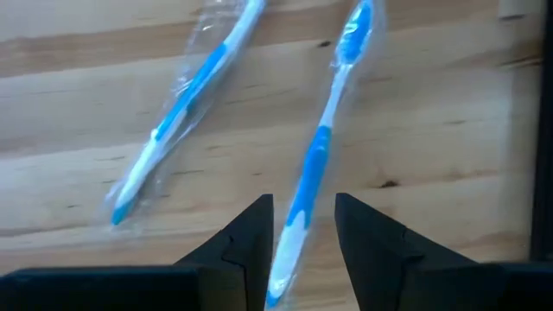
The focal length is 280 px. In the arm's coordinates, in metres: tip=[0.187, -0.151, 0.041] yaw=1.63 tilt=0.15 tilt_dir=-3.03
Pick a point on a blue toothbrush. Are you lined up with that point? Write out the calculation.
Blue toothbrush: pixel (321, 155)
Going straight down, the gripper lands at: (300, 166)
Error right in the picture ≈ 0.012 m
Error up in the picture ≈ 0.006 m
Picture right, in the arm's axes = (cos(yaw), sin(yaw)) = (cos(1.63), sin(1.63)) = (-0.059, 0.998)
Picture up, in the arm's axes = (-sin(yaw), cos(yaw)) = (-0.998, -0.059)
Move = error right × picture right + error up × picture up = 0.012 × (-0.059, 0.998) + 0.006 × (-0.998, -0.059) = (-0.007, 0.012) m
Goal = tip + move = (0.187, -0.151) + (-0.007, 0.012) = (0.180, -0.139) m
Distance to move = √((-0.007)² + 0.012²) = 0.014 m
Lined up (within 0.02 m)? 0.014 < 0.02, so yes
